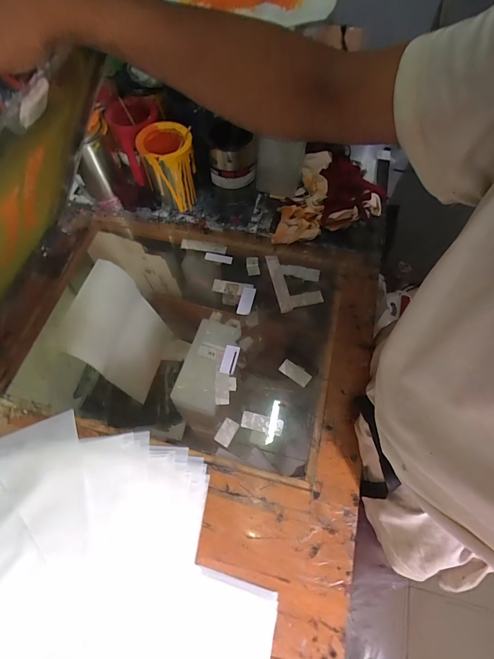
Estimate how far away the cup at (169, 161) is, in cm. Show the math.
Opposite edges: (171, 121), (180, 212)
Actual size ≈ 20.2 cm
Size in the image = √((180 − 171)² + (212 − 121)²) = 91 px
Focal length ≈ 330 px
Distance from the camera = focal length × actual size ÷ size in the image = 330 × 20.2 ÷ 91 = 73.3 cm
